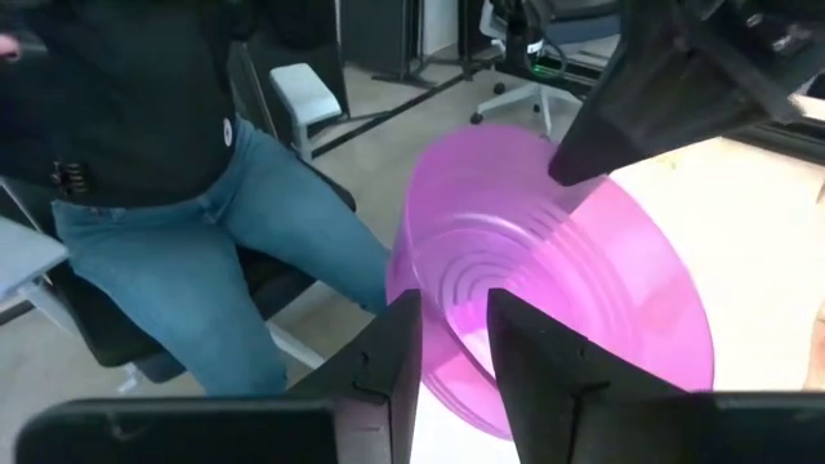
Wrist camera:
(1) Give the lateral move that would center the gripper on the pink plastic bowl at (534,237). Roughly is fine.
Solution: Right 41 mm
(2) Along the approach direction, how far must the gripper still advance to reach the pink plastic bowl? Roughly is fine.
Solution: Around 83 mm
